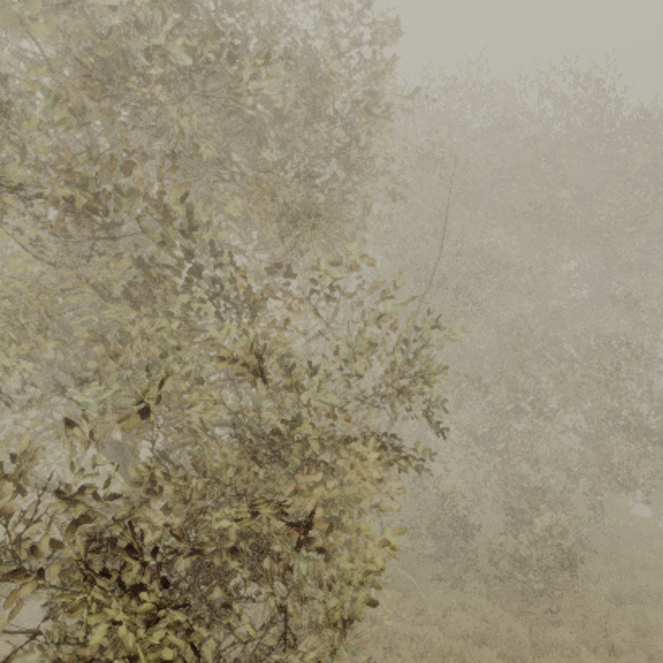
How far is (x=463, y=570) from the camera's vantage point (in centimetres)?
1405

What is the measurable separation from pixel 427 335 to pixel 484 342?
1463cm

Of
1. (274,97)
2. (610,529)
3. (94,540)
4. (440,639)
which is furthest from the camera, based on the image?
(610,529)

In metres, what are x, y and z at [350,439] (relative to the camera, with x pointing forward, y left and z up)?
(5.48, -0.23, -1.08)

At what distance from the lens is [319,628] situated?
5543 millimetres

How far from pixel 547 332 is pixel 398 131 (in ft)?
27.2

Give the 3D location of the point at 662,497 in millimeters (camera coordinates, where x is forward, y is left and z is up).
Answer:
(18683, -12426, -6130)

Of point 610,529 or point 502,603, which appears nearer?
point 502,603

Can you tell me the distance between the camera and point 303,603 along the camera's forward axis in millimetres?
5458

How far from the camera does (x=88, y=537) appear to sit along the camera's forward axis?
4.25 metres

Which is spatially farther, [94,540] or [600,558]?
[600,558]

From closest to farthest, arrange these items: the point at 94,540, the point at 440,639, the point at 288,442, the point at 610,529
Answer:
the point at 94,540 < the point at 288,442 < the point at 440,639 < the point at 610,529

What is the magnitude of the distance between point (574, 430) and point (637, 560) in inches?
156

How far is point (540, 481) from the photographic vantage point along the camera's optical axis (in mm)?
14960

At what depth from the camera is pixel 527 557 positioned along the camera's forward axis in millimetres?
13146

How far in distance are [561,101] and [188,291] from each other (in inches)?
601

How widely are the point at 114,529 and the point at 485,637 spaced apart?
33.2ft

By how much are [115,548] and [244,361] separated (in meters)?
1.69

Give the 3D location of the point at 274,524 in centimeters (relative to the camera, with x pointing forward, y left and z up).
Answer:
(448, 44, -156)

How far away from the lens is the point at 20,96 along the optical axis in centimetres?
560

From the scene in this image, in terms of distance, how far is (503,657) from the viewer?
11.1 metres

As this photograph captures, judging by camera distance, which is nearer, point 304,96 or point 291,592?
point 291,592

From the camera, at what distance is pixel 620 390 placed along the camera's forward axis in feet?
42.6
